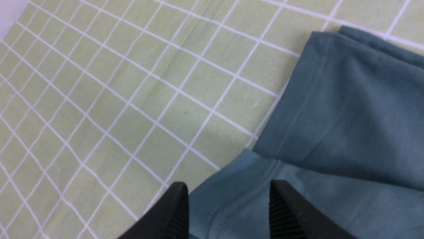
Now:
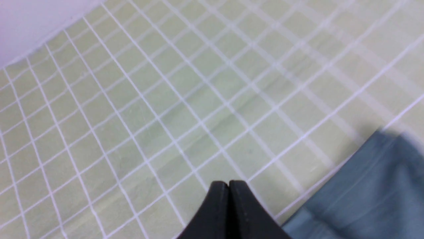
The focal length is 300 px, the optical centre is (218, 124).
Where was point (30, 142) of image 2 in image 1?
out of view
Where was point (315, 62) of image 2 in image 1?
out of view
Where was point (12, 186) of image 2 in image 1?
out of view
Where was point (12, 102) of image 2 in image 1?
out of view
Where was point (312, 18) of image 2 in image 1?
out of view
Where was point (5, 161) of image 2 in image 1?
out of view
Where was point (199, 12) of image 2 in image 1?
out of view
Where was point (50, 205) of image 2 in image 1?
out of view
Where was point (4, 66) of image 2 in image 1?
out of view
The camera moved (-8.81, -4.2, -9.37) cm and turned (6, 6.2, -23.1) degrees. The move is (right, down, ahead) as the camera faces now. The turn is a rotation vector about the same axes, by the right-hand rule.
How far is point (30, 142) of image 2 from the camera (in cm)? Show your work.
Match in image 1: out of view, so can't triangulate
Depth by eye ≈ 46.7 cm
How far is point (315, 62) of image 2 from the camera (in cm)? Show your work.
Match in image 1: out of view, so can't triangulate
Depth by eye ≈ 43.4 cm
